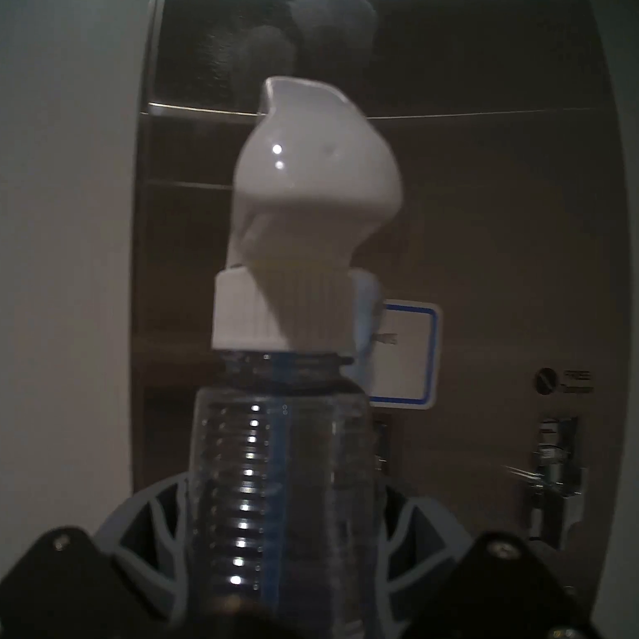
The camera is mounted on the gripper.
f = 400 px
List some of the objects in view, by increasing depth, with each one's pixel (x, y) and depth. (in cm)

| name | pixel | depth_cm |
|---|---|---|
| white sign | [404, 359] | 21.9 |
| metal door latch | [556, 490] | 23.2 |

